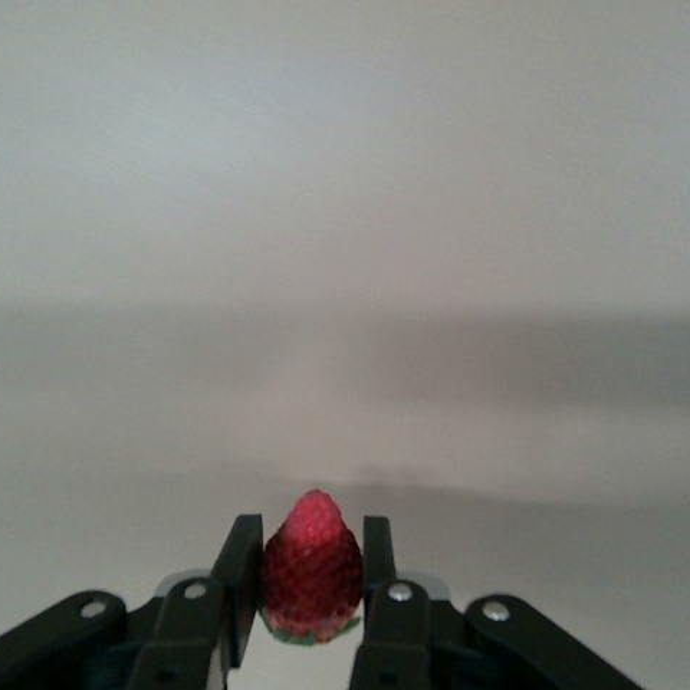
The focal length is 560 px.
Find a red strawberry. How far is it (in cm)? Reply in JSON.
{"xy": [311, 564], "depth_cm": 14.4}
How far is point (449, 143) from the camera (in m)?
0.17
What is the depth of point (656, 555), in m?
0.19
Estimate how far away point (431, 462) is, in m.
0.20
